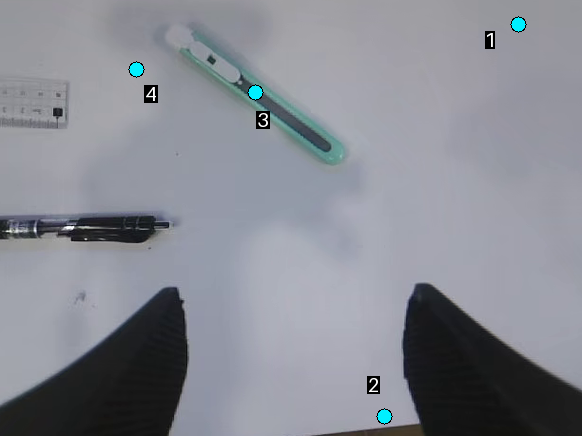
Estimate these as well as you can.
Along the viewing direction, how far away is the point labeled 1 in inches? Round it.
Its depth is about 11 inches.
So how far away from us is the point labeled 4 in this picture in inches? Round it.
About 11 inches.
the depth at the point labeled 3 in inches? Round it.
The camera is 11 inches from the point labeled 3.
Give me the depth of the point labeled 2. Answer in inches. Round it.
Estimated at 11 inches.
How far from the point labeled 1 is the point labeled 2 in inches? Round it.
approx 10 inches
